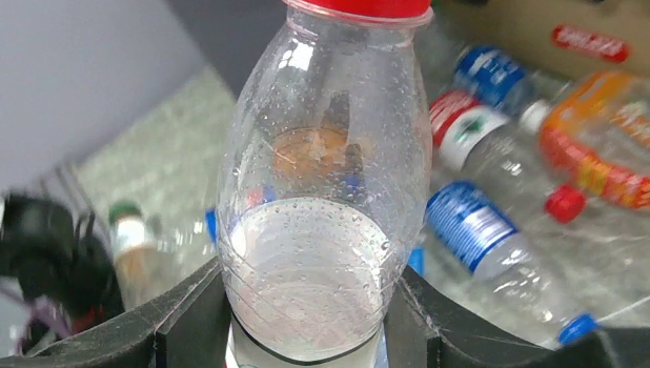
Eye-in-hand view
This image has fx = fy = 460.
From the viewpoint of this photo, pixel [60, 354] is 0.068 m away.
Comparing pixel [45, 212] and pixel [631, 201], the smaller distance from the camera belongs to pixel [631, 201].
The z-distance from the camera to pixel [13, 16] is 0.610 m.
The distance between the camera and pixel [631, 221] comes out to 0.400 m.
In the real scene, pixel [631, 221] and pixel [45, 212] are separated by 0.553 m, point to point.
Given pixel [509, 117] and pixel [281, 176], the farther one from the lens is pixel [509, 117].
Pixel [509, 117] and pixel [281, 176] are 0.442 m apart.
